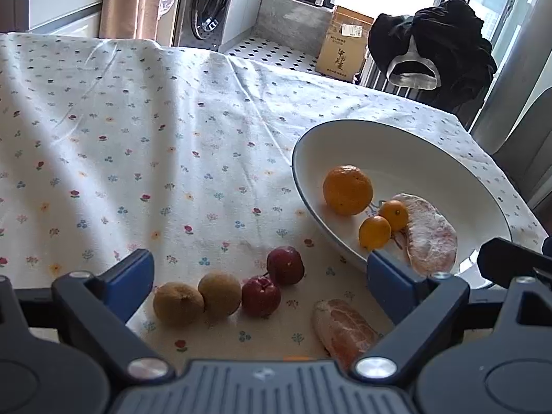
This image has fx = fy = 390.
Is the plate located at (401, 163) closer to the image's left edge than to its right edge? no
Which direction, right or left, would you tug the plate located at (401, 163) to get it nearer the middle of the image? left
